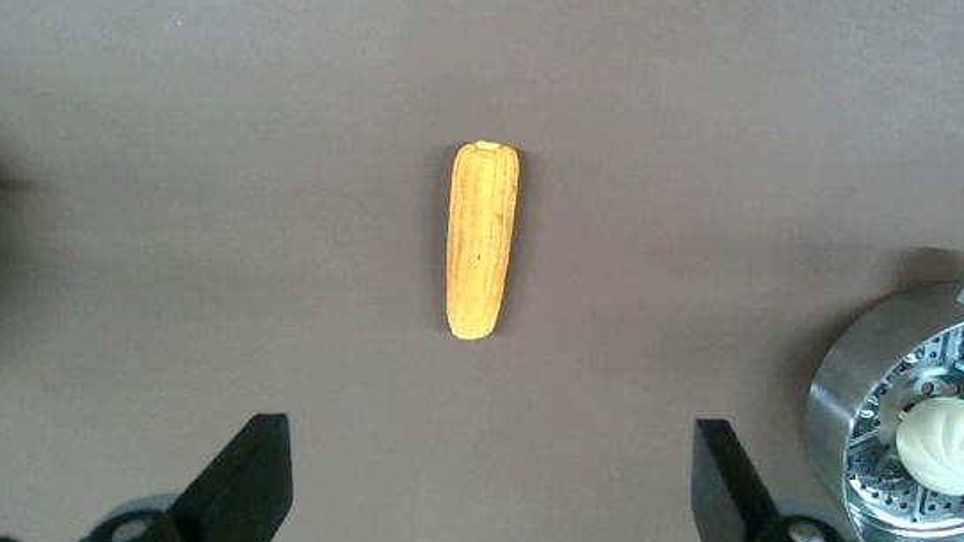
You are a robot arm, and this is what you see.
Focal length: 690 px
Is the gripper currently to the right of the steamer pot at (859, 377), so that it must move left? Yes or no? No
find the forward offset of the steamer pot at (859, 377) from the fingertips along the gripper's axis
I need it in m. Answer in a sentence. The forward distance from the fingertips along the gripper's pointing direction to the steamer pot at (859, 377) is 0.346 m.
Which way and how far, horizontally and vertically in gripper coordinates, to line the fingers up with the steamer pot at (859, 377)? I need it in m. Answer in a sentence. The in-plane displacement from the gripper axis to the steamer pot at (859, 377) amounts to 0.257 m to the right and 0.129 m down.
